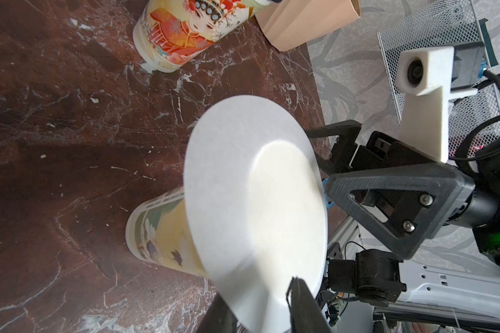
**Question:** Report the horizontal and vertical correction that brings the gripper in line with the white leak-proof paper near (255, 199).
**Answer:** 4 millimeters left; 29 millimeters up.

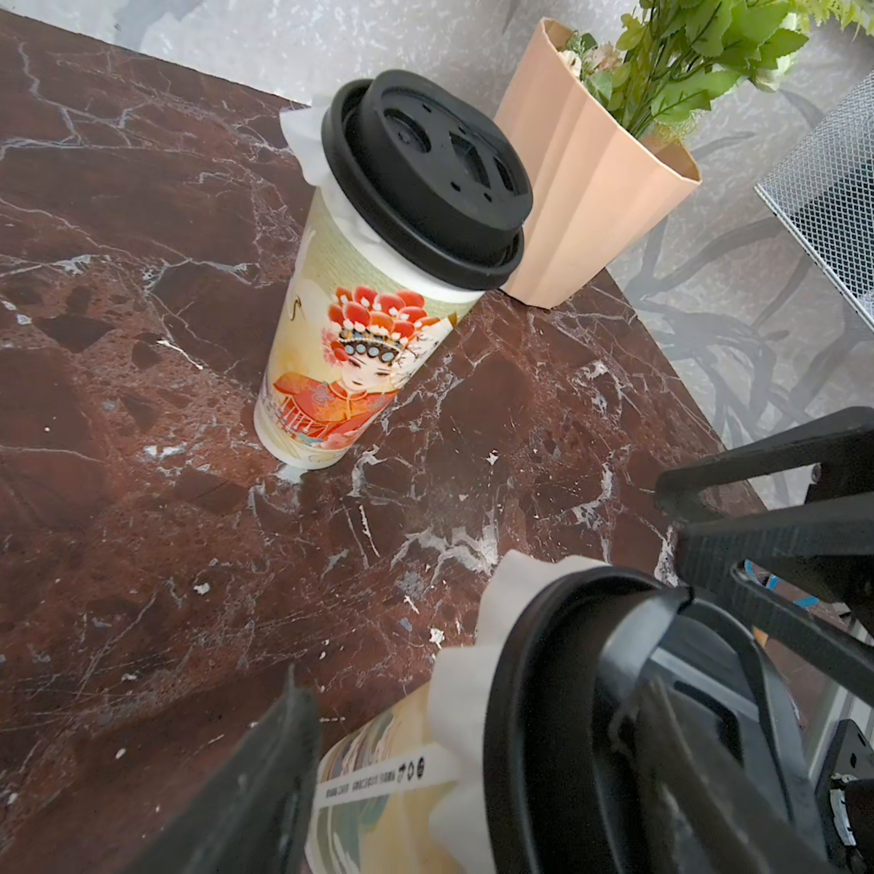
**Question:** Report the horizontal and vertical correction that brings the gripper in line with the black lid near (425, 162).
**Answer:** 16 millimeters left; 90 millimeters up.

